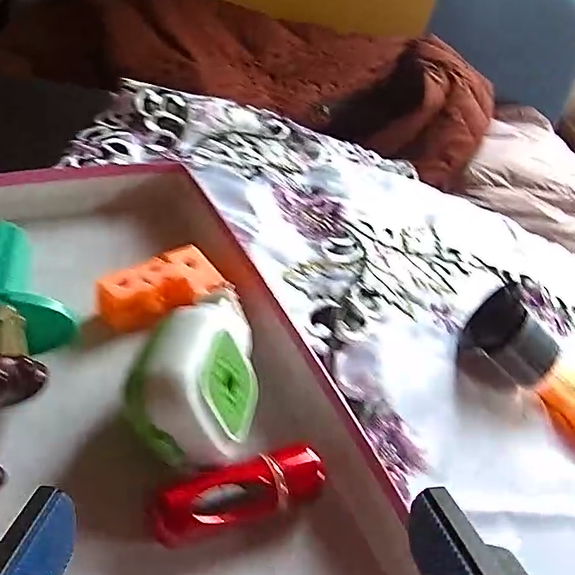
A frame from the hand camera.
1. To push the white-and-green bottle at <201, 383> off the farther of the photo's left and right edges, which side of it do I poke, left or right?
left
2. Suppose the picture is drawn on a screen starting at its bottom row. Which shows up first, the white-and-green bottle at <201, 383> or the red cylinder at <236, 494>?
the red cylinder
